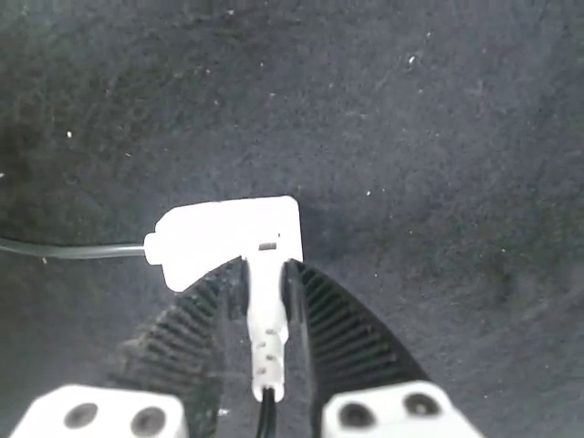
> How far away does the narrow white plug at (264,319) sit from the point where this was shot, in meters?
about 0.123 m
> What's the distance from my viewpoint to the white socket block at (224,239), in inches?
about 5.4 in
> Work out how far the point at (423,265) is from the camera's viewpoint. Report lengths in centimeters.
about 14.0 cm
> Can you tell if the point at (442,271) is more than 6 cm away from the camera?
yes
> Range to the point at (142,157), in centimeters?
about 12.6 cm
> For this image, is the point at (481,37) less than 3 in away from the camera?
no
